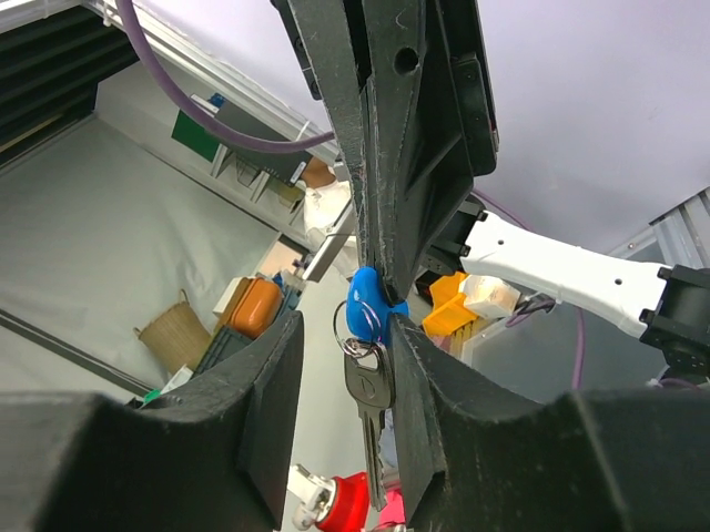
Q: So how far away from us is pixel (629, 198) in this picture (m)?
A: 0.659 metres
Q: Say the depth of pixel (408, 367). I need it in m.
A: 0.097 metres
Q: What distance separates pixel (631, 428) from the camera (m)?
A: 0.032 metres
